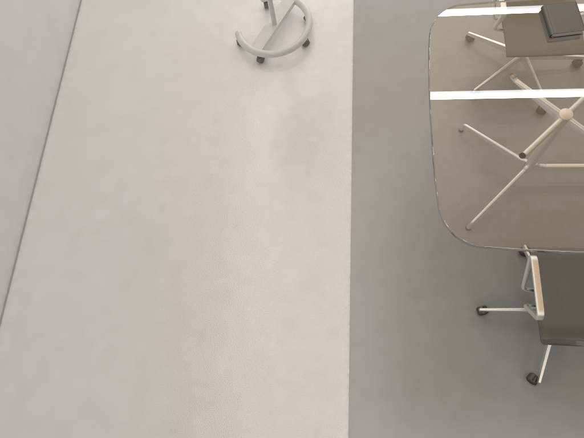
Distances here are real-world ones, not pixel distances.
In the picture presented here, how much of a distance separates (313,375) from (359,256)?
0.72m

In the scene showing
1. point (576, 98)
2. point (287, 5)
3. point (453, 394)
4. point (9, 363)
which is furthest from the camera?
point (287, 5)

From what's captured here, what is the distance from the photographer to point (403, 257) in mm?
2916

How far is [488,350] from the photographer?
2.69 m

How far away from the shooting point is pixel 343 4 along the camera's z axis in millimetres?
3619

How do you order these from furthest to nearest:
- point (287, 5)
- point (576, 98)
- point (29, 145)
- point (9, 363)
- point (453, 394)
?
point (287, 5), point (29, 145), point (9, 363), point (453, 394), point (576, 98)

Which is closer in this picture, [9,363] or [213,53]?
[9,363]

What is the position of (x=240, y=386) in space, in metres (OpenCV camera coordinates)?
(-0.28, 0.92, 2.77)

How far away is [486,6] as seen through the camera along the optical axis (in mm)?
2595

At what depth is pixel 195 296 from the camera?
2.98 m

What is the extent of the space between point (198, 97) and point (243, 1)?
2.83 ft

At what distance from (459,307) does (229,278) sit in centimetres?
131

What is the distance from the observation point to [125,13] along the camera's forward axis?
12.5 feet

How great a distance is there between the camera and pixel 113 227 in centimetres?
320

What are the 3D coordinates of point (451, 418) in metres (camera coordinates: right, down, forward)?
(0.82, 1.02, 2.59)

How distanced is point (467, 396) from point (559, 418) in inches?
17.6

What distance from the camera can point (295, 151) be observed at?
3.24 meters

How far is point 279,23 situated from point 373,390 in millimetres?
2457

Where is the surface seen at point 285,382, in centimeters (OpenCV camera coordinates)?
(-4, 89, 275)

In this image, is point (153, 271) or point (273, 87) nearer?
point (153, 271)

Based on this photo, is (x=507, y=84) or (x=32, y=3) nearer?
(x=507, y=84)

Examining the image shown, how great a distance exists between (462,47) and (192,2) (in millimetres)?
2172

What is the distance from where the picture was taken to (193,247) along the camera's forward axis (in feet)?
10.1
